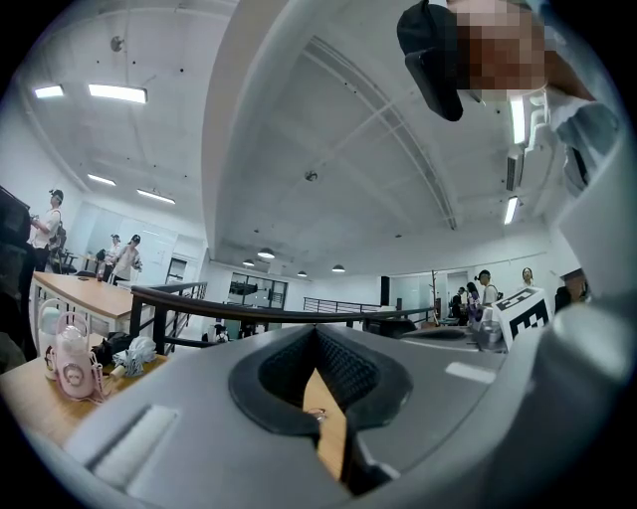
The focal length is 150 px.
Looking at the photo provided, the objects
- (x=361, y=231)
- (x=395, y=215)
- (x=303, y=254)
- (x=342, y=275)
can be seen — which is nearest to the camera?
(x=395, y=215)

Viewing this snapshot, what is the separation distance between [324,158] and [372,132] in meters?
0.99

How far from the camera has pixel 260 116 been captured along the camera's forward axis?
6.009ft

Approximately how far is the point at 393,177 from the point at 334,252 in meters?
4.29

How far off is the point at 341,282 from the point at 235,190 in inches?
208.08

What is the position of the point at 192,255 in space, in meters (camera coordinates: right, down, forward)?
(-4.262, 0.197, 4.429)

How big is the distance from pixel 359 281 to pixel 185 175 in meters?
7.17

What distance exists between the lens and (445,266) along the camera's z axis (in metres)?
4.02

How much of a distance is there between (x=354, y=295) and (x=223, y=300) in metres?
5.53

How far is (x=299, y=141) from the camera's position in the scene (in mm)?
2290

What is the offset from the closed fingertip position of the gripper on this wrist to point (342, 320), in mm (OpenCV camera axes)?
(248, 569, 1128)

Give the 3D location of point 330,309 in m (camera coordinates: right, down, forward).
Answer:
(0.726, 2.532, 6.095)

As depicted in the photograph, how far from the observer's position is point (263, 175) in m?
3.15

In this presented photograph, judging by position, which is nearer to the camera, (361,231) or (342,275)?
(361,231)

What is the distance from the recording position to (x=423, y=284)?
5.33 m

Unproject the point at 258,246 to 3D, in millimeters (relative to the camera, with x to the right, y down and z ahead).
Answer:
(-2566, -203, 6674)

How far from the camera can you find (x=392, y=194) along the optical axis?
3259mm

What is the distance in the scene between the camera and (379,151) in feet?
7.43

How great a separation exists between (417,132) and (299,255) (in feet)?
20.84

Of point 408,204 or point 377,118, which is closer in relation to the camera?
point 377,118

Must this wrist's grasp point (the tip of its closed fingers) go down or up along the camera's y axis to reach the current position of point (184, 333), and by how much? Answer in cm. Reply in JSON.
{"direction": "down", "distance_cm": 139.9}

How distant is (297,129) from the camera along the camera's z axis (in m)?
2.07

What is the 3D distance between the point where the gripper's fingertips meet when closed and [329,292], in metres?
6.51

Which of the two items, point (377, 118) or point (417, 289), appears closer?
point (377, 118)

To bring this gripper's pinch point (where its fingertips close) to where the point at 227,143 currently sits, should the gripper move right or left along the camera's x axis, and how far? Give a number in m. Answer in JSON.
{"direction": "left", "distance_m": 0.726}

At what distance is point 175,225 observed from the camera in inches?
155.08

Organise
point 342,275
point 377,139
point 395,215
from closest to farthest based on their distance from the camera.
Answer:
1. point 377,139
2. point 395,215
3. point 342,275
